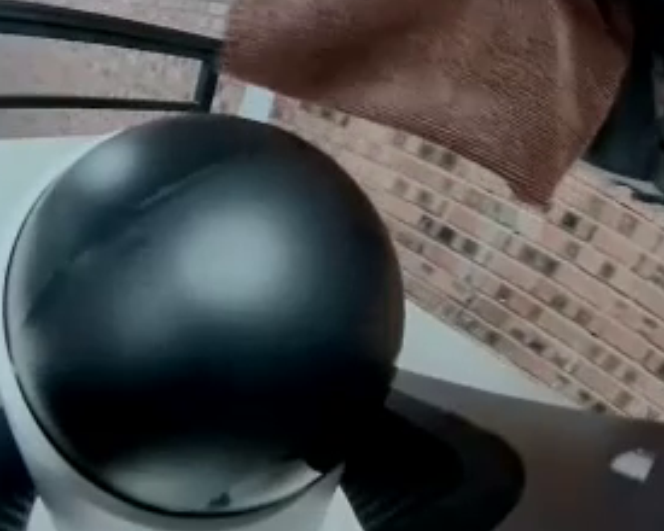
pixel (141, 47) camera depth: 77.6 centimeters
depth to pixel (131, 119): 155.6 centimeters
pixel (435, 356) range from camera: 39.1 centimeters
